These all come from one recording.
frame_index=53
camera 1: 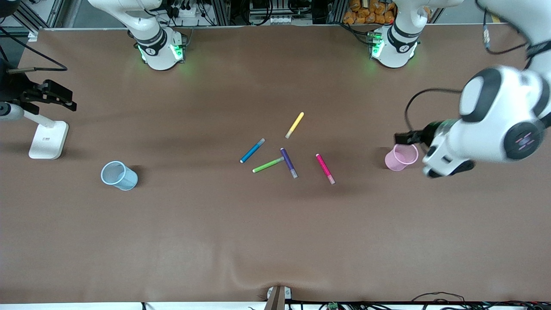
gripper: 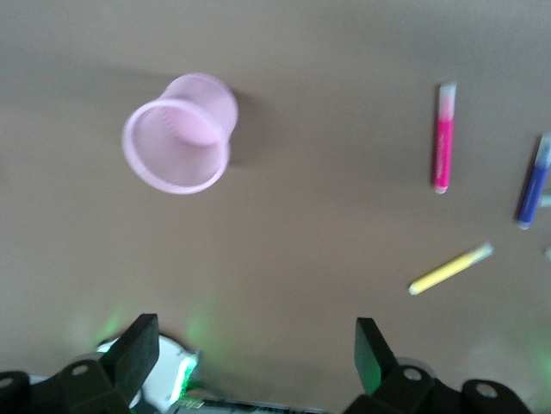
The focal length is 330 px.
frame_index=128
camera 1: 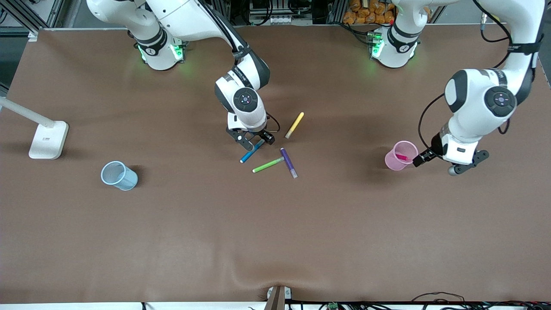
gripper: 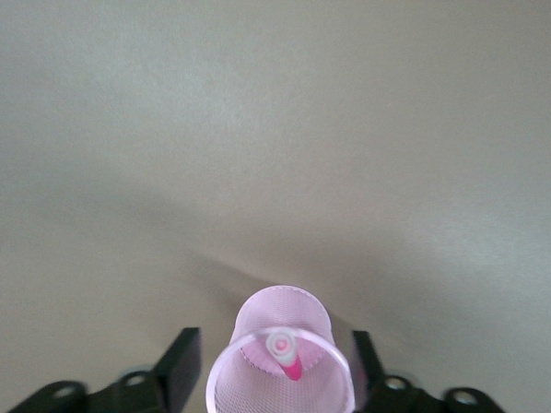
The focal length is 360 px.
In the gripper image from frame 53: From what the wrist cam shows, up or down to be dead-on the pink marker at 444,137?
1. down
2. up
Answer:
2
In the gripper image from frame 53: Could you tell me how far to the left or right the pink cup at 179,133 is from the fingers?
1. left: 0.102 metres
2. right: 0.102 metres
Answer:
1
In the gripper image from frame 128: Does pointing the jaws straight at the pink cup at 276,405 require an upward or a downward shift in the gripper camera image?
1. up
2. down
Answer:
2
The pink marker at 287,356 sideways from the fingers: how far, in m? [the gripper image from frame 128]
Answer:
Right: 0.003 metres.
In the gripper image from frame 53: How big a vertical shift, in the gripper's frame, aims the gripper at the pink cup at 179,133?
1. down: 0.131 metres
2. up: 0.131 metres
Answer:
2
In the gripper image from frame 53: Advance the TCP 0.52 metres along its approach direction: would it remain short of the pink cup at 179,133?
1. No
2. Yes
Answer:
1
